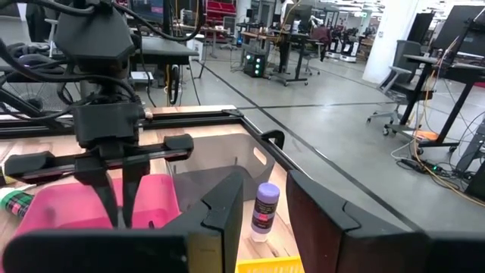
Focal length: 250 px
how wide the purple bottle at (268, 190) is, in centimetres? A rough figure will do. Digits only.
3
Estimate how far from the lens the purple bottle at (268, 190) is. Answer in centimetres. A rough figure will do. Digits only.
36
